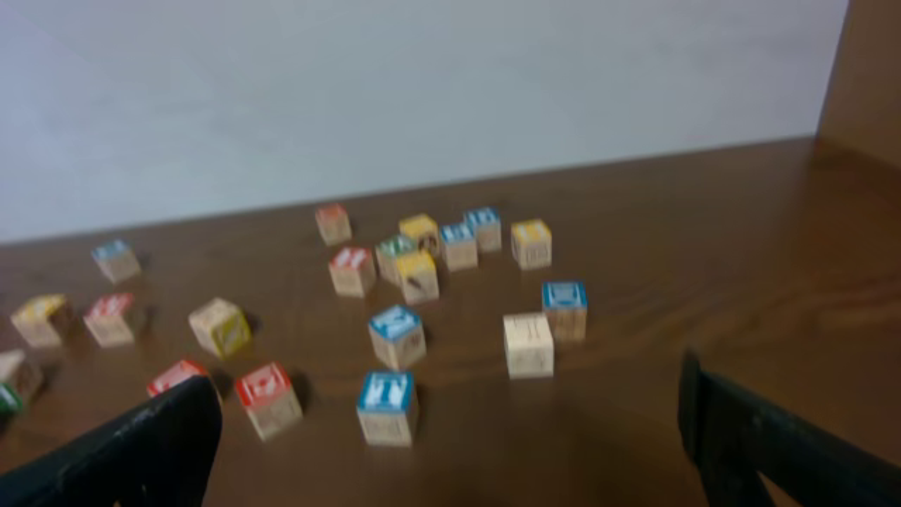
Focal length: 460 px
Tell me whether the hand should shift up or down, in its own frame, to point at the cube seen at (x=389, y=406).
Down

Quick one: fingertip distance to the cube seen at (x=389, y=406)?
Around 18.7 centimeters

